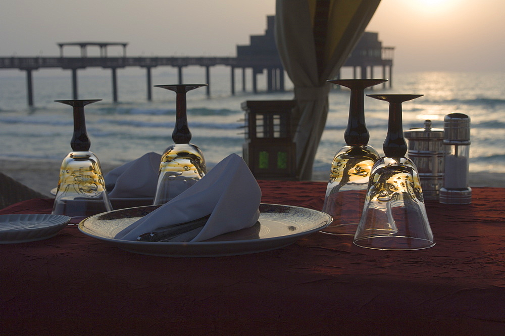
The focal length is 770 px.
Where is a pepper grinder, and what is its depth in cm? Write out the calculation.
Pixel: (456, 159)
Edge pixels: (455, 203), (457, 113)
Apparent span = √((457 − 455)² + (203 − 113)²) = 90 px
Physical span ≈ 13.8 cm
Depth = focal length × physical span / apparent span = 770 × 13.8 / 90 = 118.1 cm
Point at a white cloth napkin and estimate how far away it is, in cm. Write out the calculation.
Pixel: (205, 200)
Edge pixels: (115, 238), (258, 185)
Apparent span = √((258 − 115)² + (238 − 185)²) = 153 px
Physical span ≈ 17.2 cm
Depth = focal length × physical span / apparent span = 770 × 17.2 / 153 = 86.6 cm
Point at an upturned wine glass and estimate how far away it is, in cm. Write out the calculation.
Pixel: (350, 164)
Edge pixels: (341, 234), (362, 79)
Apparent span = √((362 − 341)² + (234 − 79)²) = 156 px
Physical span ≈ 19.6 cm
Depth = focal length × physical span / apparent span = 770 × 19.6 / 156 = 96.7 cm
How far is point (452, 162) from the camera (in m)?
1.19
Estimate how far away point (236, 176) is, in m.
0.89
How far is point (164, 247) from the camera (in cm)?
82.4
